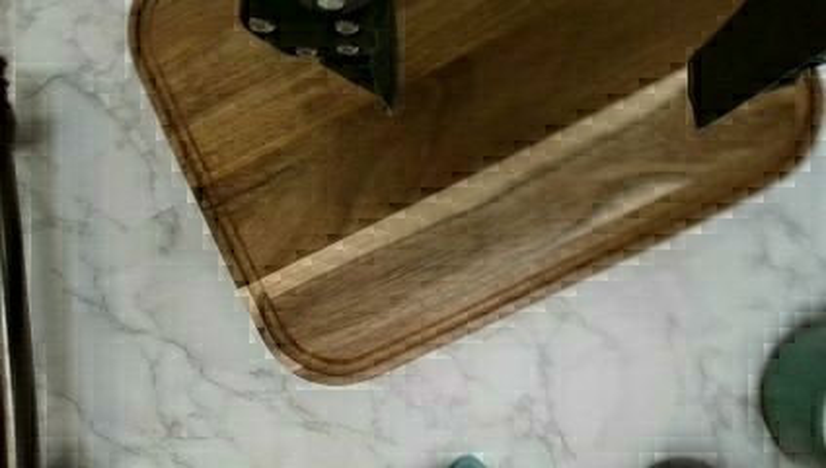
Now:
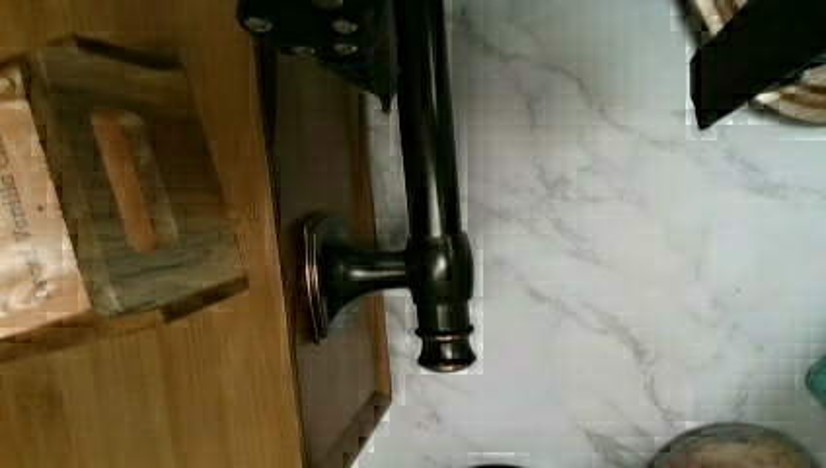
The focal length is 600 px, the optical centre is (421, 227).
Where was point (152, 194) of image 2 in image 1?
out of view
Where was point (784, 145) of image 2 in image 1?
[323, 394]
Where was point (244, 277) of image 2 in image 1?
out of view
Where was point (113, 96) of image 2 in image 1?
out of view
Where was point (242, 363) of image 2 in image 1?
out of view
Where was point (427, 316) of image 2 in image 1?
out of view
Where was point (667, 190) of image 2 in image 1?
[249, 429]
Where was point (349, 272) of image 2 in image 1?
out of view
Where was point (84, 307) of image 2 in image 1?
out of view
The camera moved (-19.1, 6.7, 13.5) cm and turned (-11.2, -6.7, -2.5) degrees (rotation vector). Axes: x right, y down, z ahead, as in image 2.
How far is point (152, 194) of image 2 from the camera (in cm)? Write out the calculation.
Match in image 1: out of view, so can't triangulate
Depth ≈ 17.0 cm
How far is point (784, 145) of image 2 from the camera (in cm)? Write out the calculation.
Match in image 1: (323, 394)
Lens distortion: small
Corrected for the turn = (323, 394) rotated by (11.2, 6.7, 2.5) degrees = (392, 269)
Shift in x = 392 − 784 = -392 px
Pixels from centre = 392 − 421 = -29 px
Depth = (focal length × move right − pixels from centre × move ahead) / shift = (600 × (-19.1) − (-29) × 13.5) / (-392) = (-11460 − (-391.5)) / (-392) = -11068.5 / (-392) = 28.2 cm
